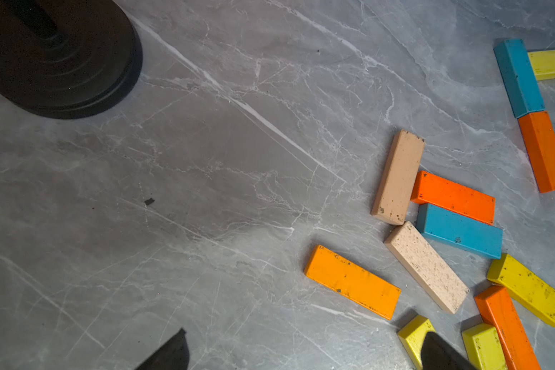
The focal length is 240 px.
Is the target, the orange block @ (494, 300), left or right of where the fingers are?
right

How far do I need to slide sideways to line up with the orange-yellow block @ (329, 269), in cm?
2.0 right

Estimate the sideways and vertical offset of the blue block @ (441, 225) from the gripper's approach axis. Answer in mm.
132 right and 30 down

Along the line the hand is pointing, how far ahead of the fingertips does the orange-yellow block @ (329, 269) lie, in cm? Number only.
10.2

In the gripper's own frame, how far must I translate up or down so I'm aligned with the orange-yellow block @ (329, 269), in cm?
4.9 down

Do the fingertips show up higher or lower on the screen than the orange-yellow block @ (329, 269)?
Lower

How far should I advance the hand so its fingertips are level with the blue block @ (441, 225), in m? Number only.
0.141

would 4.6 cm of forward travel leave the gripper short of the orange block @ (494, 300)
Yes

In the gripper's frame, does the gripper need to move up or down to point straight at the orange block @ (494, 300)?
down

